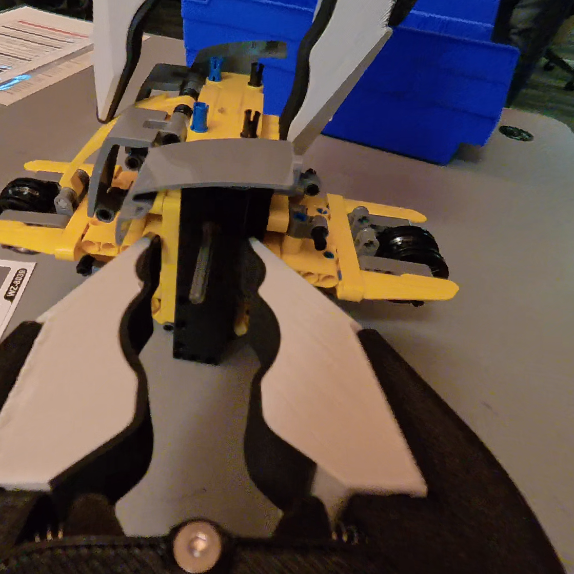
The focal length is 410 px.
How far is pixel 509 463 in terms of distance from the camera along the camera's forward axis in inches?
8.46

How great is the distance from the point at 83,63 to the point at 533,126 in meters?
0.523

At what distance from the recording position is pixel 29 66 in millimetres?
418

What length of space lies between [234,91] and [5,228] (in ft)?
0.337

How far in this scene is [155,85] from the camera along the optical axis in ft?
0.505

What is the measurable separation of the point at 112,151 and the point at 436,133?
0.342 meters

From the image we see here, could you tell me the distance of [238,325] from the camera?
206 mm

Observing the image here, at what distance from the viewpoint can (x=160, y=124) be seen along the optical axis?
0.128 meters

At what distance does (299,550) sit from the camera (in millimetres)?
53

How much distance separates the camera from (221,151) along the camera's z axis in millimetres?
108

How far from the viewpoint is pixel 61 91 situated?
15.46 inches

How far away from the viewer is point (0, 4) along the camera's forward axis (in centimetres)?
150.1

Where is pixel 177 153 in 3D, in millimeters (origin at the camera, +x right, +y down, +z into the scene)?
(-31, -36, 108)

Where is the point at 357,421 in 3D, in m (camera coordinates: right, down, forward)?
(0.011, 0.024, 0.077)

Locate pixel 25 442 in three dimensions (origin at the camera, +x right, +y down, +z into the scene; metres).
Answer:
(-0.044, 0.026, 0.061)
